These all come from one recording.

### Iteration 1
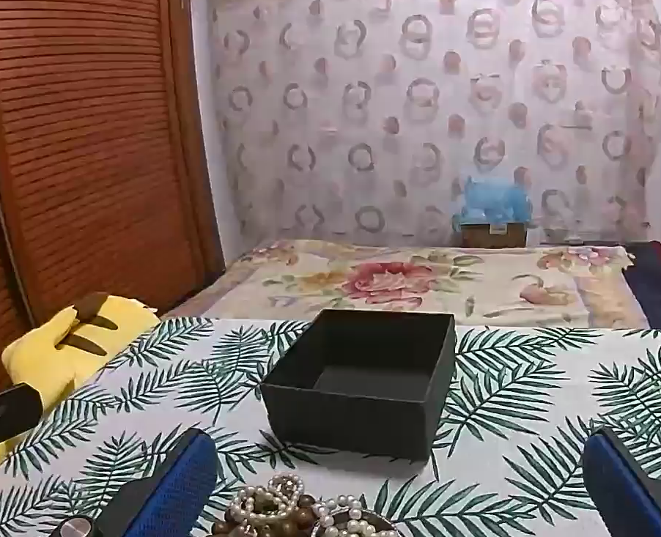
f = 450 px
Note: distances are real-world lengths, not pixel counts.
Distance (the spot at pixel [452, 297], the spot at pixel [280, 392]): 0.95 m

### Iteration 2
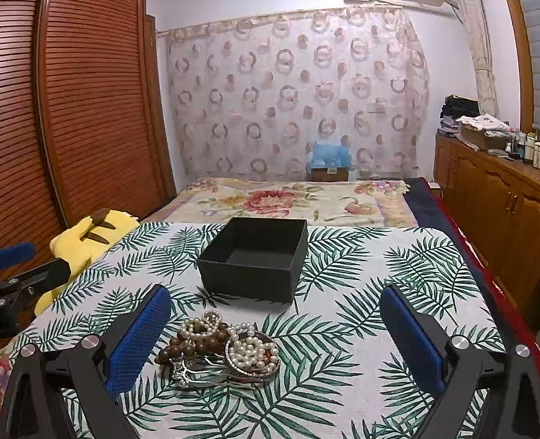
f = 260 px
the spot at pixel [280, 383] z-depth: 0.22 m

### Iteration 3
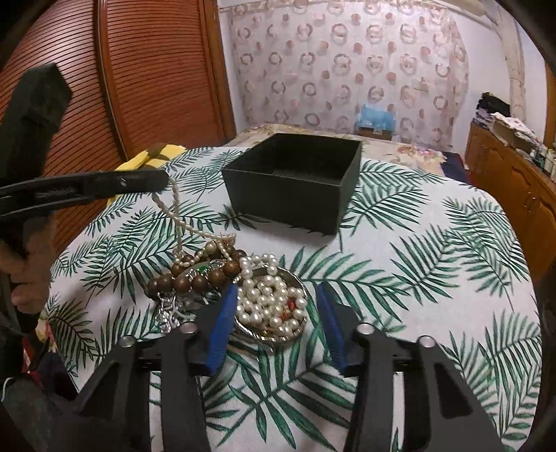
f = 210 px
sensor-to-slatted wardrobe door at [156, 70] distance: 0.69 m

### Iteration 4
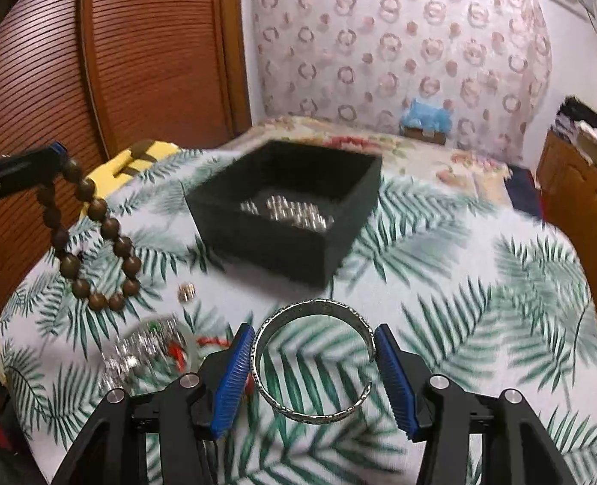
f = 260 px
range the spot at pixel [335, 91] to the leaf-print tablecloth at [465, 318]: 2.12 m
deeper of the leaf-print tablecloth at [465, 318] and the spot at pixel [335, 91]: the spot at pixel [335, 91]
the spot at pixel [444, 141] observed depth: 1.54 m
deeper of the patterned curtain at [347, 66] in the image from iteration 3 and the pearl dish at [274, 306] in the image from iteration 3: the patterned curtain
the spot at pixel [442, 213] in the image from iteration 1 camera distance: 2.23 m
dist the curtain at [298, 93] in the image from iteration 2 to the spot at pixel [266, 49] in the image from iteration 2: 0.48 m
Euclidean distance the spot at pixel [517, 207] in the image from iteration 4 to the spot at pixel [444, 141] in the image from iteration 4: 0.99 m
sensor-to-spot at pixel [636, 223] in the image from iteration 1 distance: 1.86 m
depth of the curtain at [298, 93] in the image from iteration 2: 1.98 m
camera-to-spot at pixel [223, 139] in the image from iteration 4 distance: 1.31 m
